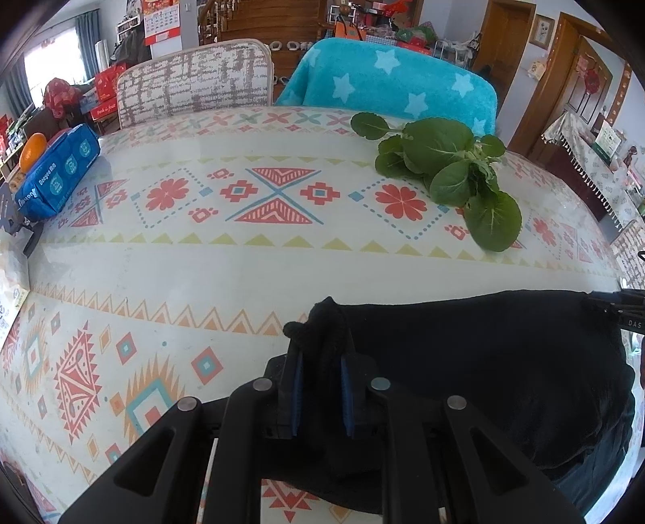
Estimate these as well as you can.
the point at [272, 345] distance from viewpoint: 6 inches.
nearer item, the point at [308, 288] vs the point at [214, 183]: The point at [308, 288].
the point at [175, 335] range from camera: 6 inches.
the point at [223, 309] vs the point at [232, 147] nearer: The point at [223, 309].
